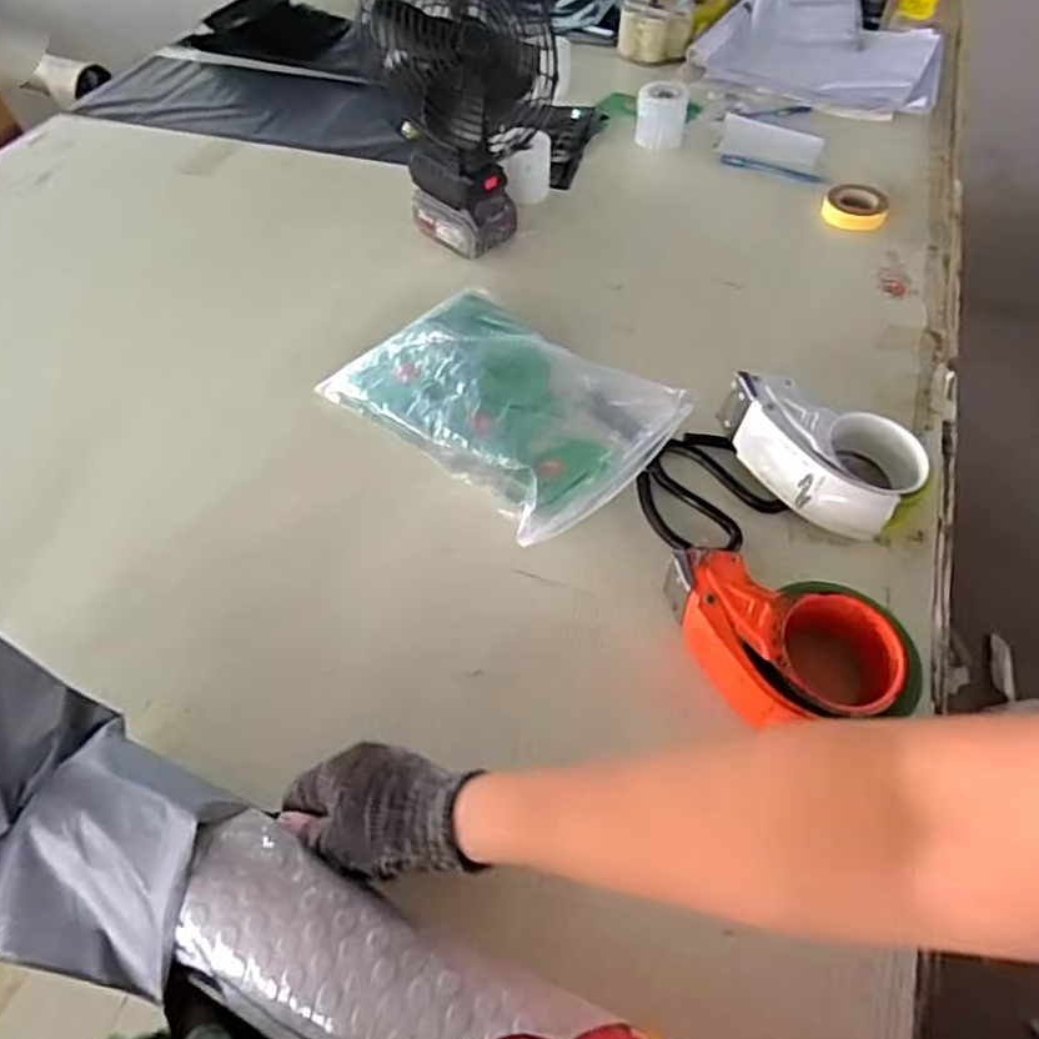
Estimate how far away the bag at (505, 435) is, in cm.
70.0
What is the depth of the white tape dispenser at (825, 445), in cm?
64.3
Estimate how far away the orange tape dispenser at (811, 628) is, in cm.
53.7
